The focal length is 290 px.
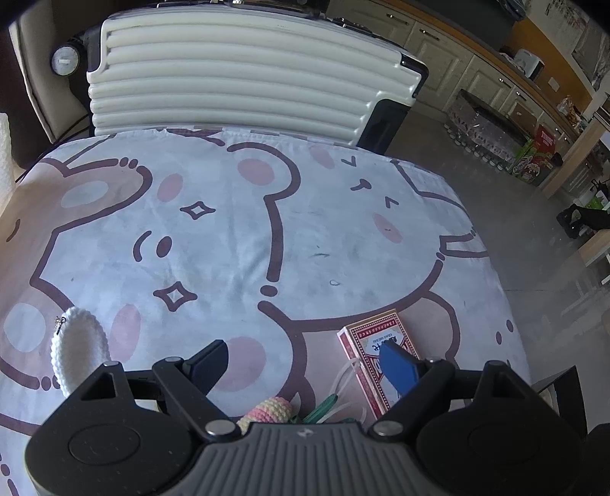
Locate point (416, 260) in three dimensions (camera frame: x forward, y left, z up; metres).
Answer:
(0.316, -0.132, 0.020)

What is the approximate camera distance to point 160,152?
0.972 feet

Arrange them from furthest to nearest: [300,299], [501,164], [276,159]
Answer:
[501,164] > [276,159] > [300,299]

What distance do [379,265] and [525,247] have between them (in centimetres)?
90.6

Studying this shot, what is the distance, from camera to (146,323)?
0.651ft

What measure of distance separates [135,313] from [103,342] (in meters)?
0.062

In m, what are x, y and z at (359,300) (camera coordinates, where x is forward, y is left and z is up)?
(0.264, -0.052, -0.021)

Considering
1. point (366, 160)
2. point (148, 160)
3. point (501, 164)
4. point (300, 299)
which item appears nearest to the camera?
point (300, 299)

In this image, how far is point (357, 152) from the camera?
1.269ft

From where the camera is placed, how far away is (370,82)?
31.2 cm

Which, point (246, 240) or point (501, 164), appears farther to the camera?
point (501, 164)

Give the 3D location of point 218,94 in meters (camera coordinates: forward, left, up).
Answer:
(0.301, 0.110, 0.235)

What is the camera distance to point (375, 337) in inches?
9.12

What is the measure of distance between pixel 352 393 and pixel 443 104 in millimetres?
1446

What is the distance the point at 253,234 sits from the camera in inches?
10.65

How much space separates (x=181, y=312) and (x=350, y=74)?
0.344 meters

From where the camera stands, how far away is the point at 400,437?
0.057 meters

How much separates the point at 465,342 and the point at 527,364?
14.0cm

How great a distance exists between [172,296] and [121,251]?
72 millimetres

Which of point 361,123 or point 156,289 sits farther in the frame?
point 361,123

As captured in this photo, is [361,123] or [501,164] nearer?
[361,123]

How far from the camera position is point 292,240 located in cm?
27.9

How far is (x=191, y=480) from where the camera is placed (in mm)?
42
